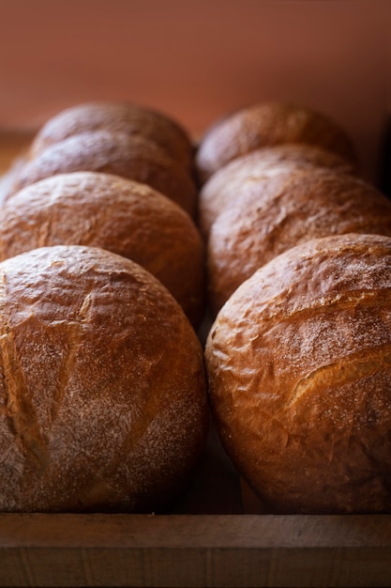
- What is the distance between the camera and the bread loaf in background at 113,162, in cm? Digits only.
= 124.9
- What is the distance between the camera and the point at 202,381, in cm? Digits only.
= 96.8
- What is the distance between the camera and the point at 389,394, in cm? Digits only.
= 88.7
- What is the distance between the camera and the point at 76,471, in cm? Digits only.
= 89.9
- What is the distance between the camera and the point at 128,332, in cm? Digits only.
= 92.9
